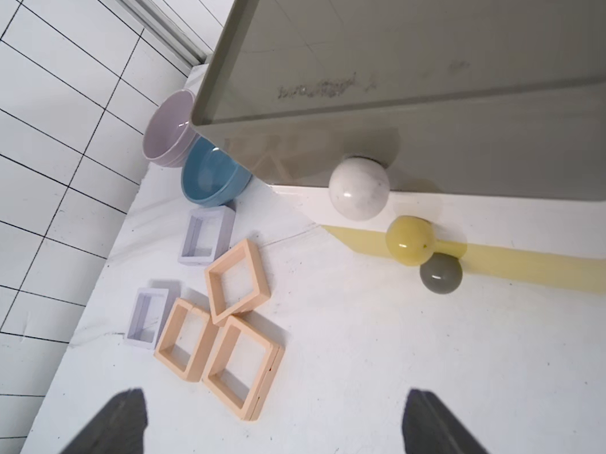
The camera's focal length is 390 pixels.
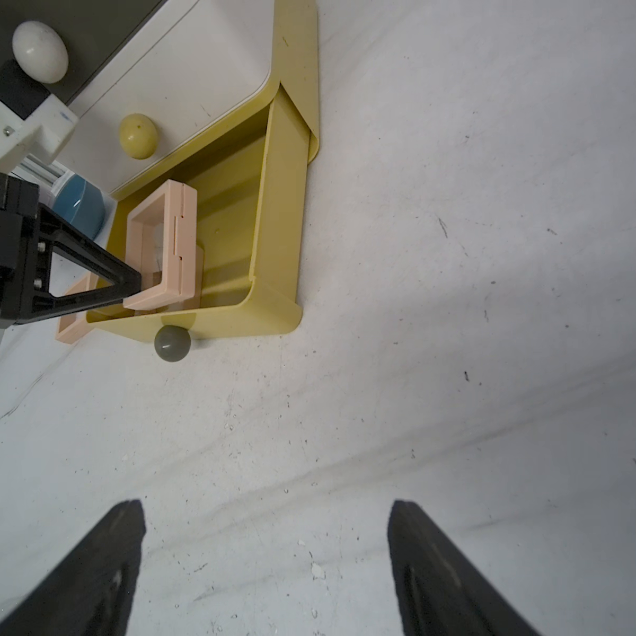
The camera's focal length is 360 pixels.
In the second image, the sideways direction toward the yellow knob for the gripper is left.
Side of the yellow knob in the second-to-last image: right.
